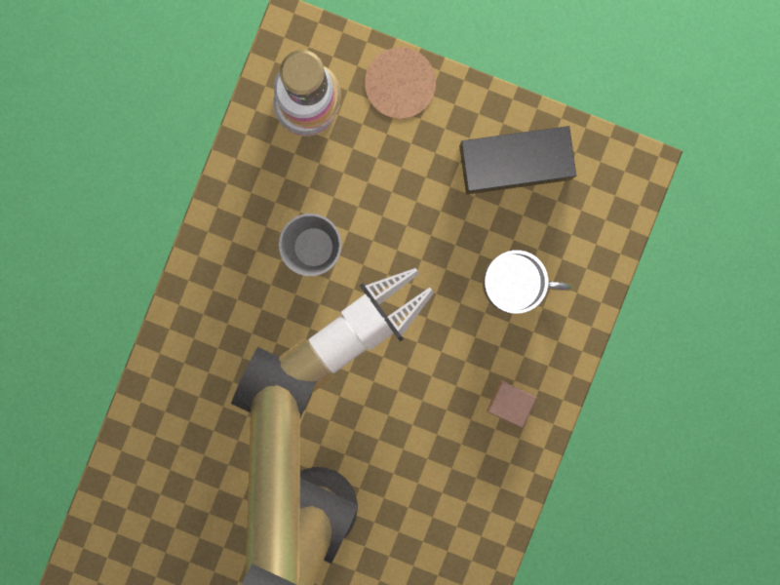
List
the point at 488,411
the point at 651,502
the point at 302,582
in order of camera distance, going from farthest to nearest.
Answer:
the point at 651,502, the point at 488,411, the point at 302,582

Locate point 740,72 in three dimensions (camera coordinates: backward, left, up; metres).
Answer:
(-3.225, -0.596, 0.374)

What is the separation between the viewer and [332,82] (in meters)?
2.480

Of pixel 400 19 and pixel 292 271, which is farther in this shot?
pixel 400 19

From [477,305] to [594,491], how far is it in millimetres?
780

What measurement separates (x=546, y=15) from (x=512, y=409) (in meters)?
0.962

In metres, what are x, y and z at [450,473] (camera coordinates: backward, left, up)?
(-2.546, -0.082, -0.243)

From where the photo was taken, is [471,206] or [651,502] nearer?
[471,206]

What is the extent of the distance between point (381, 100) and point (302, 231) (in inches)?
8.07

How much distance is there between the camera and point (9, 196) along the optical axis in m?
3.225

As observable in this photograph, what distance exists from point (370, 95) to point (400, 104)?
0.041 metres

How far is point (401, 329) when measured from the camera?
2.424 m

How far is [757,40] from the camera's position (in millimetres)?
3225

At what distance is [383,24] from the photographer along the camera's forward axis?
3.226 meters

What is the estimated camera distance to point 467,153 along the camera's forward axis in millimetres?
2466

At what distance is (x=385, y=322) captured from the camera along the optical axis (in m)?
2.421

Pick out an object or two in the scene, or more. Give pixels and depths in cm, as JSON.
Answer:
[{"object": "box", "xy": [518, 160], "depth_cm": 246.5}, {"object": "cup", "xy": [310, 245], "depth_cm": 254.4}]

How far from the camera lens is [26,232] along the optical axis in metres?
3.224
